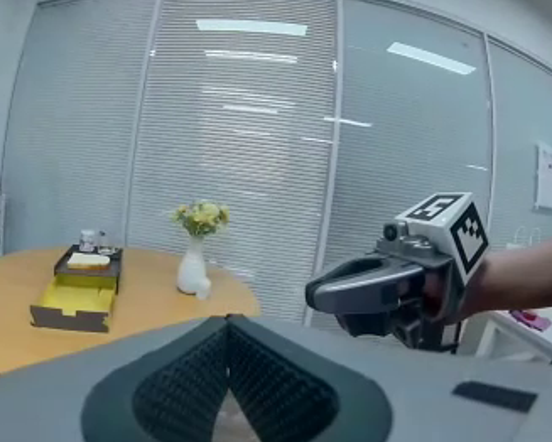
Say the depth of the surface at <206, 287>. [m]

I'd estimate 0.845 m.

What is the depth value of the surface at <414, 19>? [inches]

I'd estimate 49.6 in.

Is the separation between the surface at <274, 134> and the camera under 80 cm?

no

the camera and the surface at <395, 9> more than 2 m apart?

no

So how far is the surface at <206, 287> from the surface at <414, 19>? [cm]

Around 189.0 cm.

